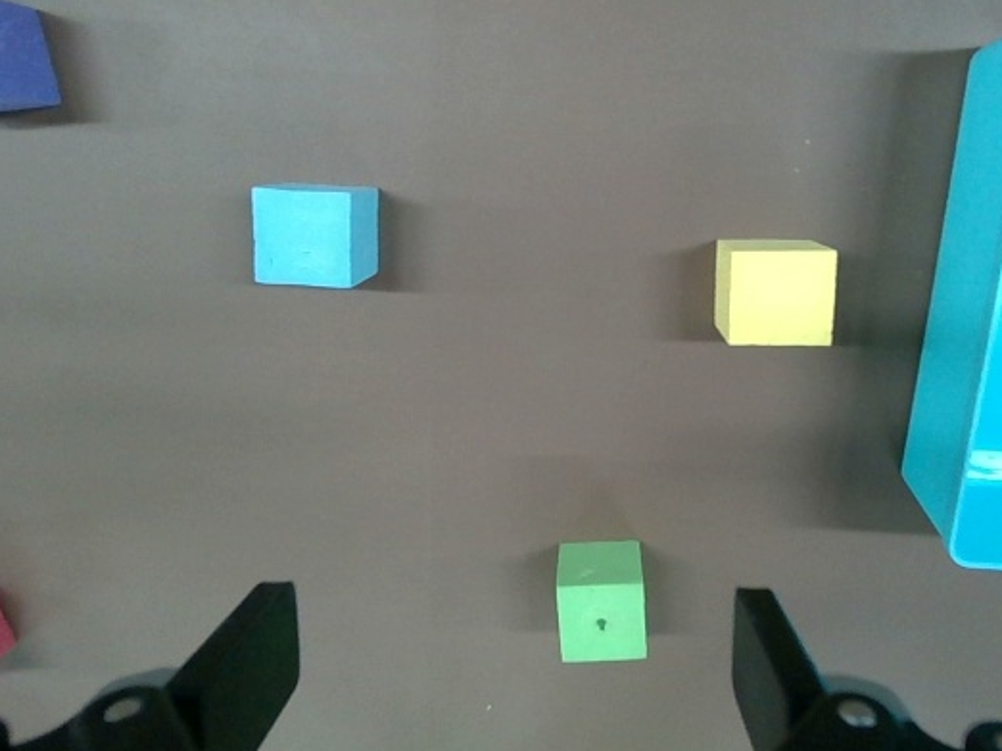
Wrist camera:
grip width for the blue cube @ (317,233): 7.5 cm
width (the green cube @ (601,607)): 5.9 cm
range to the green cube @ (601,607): 50.6 cm
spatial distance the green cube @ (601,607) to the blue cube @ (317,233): 30.9 cm
